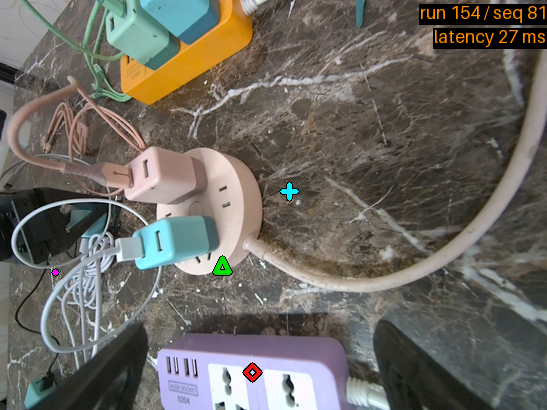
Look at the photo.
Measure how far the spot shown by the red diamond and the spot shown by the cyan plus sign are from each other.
12.4 cm
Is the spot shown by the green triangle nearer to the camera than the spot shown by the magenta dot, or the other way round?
The spot shown by the green triangle
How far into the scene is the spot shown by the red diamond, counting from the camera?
15.9 cm
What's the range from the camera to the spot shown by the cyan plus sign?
18.4 cm
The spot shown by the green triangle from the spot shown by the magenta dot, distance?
38.5 cm
